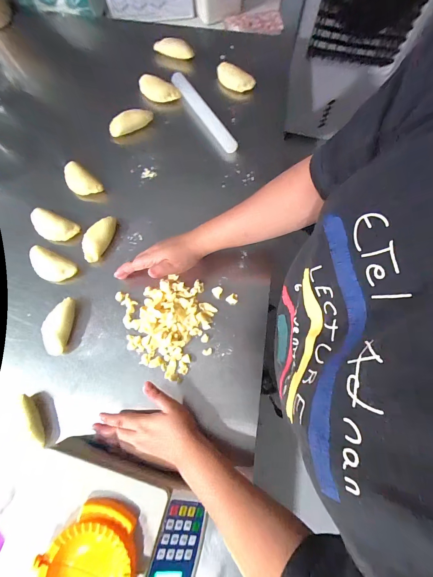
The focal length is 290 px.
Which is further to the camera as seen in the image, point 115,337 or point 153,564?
point 115,337

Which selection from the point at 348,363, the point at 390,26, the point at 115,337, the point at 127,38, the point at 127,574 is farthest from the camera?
the point at 390,26

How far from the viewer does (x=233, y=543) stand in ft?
0.99

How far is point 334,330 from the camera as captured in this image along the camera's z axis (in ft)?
0.70

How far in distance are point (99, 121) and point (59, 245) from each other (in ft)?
1.69

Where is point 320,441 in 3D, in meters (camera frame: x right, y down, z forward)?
(0.061, 0.089, 0.167)

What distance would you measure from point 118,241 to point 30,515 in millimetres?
441

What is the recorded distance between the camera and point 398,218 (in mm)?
171

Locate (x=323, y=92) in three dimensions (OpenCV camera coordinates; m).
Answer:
(0.483, -0.889, 1.299)

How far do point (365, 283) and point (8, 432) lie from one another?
0.56m

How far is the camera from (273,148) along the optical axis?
150.9cm

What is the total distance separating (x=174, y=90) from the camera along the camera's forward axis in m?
0.60

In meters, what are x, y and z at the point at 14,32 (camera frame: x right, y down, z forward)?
(-0.533, -0.676, 0.757)

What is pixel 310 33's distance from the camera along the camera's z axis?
1078 mm

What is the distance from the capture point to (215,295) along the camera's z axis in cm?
49.0

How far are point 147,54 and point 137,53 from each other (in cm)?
2.3

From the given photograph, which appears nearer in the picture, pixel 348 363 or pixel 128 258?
pixel 348 363

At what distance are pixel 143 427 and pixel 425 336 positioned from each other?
0.37 metres

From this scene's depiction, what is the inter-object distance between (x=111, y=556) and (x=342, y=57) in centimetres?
164.5

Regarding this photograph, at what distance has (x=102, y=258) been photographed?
520 mm

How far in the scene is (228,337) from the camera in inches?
18.59

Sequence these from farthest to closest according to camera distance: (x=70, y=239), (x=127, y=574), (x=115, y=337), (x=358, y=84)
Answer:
(x=358, y=84) > (x=70, y=239) > (x=115, y=337) > (x=127, y=574)

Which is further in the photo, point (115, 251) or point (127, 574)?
point (115, 251)
